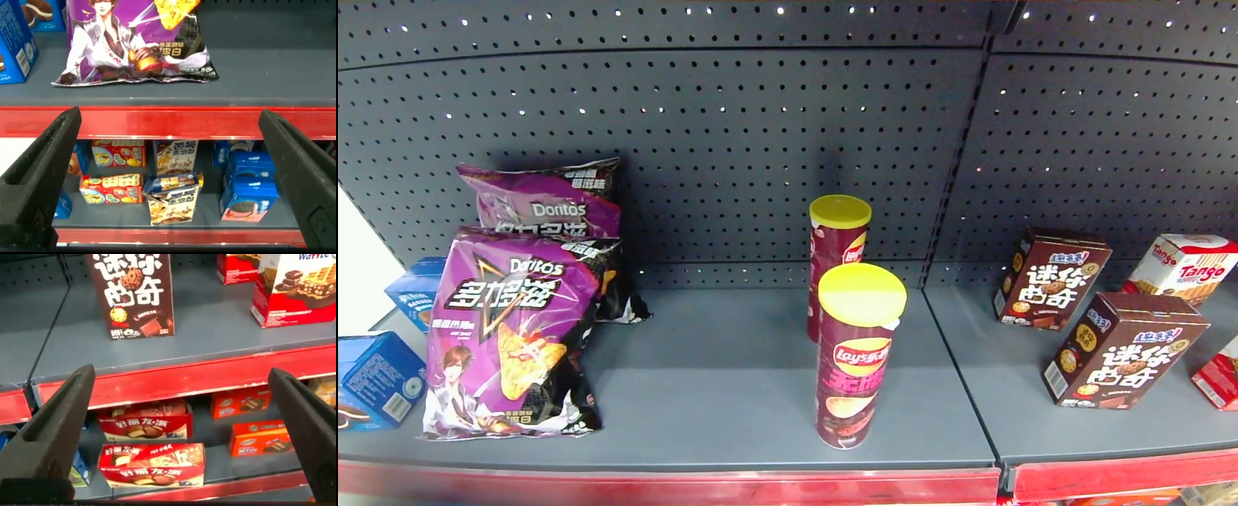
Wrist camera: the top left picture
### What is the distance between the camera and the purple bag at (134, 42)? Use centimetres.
About 24.1 centimetres.

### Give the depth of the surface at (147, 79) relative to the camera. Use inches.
About 10.8 inches.

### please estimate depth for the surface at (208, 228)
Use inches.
About 21.4 inches.

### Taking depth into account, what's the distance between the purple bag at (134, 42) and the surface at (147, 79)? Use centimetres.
About 4.9 centimetres.

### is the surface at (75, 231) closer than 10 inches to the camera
No.

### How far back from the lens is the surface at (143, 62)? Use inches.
About 9.9 inches.

